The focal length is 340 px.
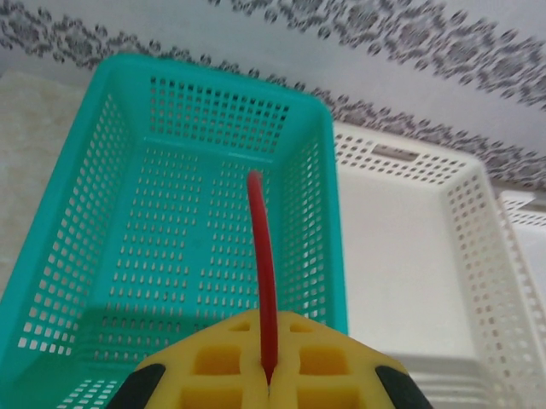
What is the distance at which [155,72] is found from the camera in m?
0.372

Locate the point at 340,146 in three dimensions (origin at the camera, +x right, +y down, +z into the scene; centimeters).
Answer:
(10.0, -8.2, 45.8)

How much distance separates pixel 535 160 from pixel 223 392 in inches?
23.74

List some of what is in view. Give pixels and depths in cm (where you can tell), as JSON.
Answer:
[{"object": "red cable", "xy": [260, 256]}, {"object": "teal basket", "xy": [102, 170], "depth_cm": 34.6}]

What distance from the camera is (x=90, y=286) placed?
332mm

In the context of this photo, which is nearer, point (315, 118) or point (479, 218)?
point (315, 118)

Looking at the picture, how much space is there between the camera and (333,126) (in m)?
0.394

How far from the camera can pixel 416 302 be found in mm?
432

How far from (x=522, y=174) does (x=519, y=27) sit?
0.897 feet

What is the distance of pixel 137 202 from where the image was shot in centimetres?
39.7

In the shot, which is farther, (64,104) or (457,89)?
(64,104)

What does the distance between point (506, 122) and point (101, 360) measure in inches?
21.73

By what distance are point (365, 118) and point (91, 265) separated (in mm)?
378

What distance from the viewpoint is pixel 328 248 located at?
12.69 inches

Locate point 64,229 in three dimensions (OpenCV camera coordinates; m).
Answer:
(-0.172, 0.019, 0.282)

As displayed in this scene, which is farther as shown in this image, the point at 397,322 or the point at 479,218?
the point at 479,218

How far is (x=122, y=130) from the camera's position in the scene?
15.06 inches

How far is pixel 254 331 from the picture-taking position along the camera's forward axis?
7.8 centimetres
